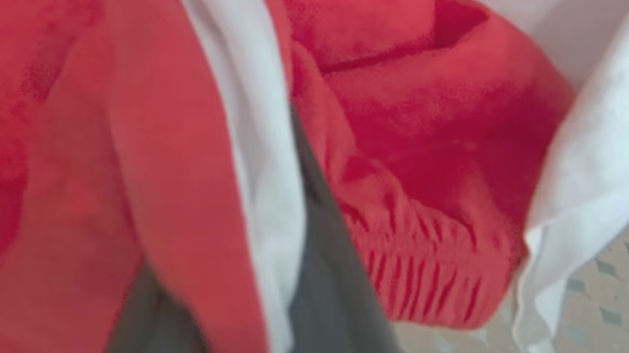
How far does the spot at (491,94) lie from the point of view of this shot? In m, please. around 0.141 m
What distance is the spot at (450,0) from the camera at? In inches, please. around 5.7 in
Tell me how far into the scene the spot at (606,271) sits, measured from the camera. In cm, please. around 21.9 cm
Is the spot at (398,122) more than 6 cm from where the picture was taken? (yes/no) yes
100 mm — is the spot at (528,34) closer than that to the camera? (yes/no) no
